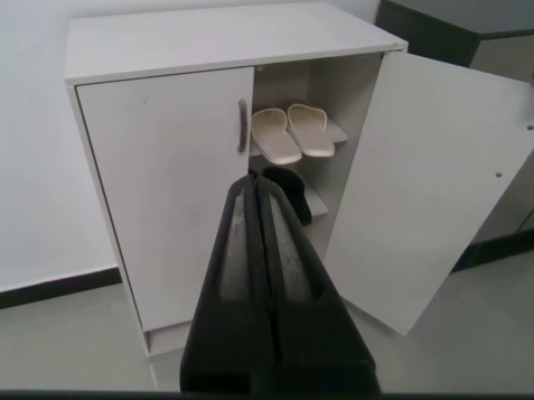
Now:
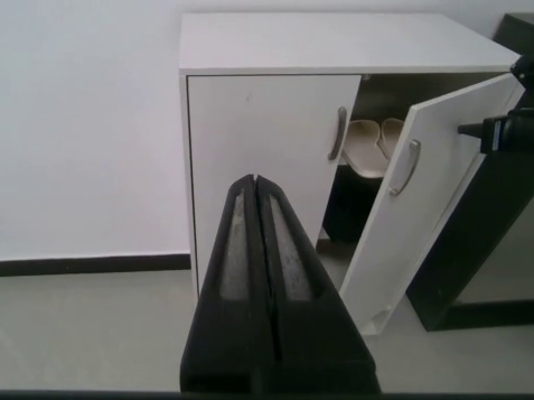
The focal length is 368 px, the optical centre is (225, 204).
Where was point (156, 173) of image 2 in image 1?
[73, 188]
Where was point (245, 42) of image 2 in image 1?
[136, 44]
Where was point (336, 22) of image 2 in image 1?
[228, 17]
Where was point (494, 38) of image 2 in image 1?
[375, 22]
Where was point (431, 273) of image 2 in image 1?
hidden
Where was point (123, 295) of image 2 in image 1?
[60, 321]
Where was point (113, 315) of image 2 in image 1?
[52, 344]
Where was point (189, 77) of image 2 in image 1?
[78, 87]
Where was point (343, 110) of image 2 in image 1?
[242, 102]
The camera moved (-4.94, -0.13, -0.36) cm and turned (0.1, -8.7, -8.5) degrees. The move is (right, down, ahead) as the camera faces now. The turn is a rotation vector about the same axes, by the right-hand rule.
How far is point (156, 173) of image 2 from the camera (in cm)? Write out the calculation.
Match in image 1: (73, 188)
Lens distortion: small
With the camera's turn undone = (73, 188) rotated by (-0.1, 8.7, 8.5) degrees = (139, 172)
Disparity in x = 139 − 156 = -17 px
Pixels from centre = 139 − 225 = -86 px
Depth = (focal length × move right − pixels from centre × move ahead) / disparity = (368 × (-4.94) − (-86) × (-0.36)) / (-17) = (-1817.92 − 30.96) / (-17) = -1848.88 / (-17) = 108.8 cm
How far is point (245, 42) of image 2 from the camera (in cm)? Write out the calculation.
Match in image 1: (136, 44)
Lens distortion: small
With the camera's turn undone = (136, 44) rotated by (-0.1, 8.7, 8.5) degrees = (217, 41)
Disparity in x = 217 − 245 = -28 px
Pixels from centre = 217 − 225 = -8 px
Depth = (focal length × move right − pixels from centre × move ahead) / disparity = (368 × (-4.94) − (-8) × (-0.36)) / (-28) = (-1817.92 − 2.88) / (-28) = -1820.8 / (-28) = 65.0 cm
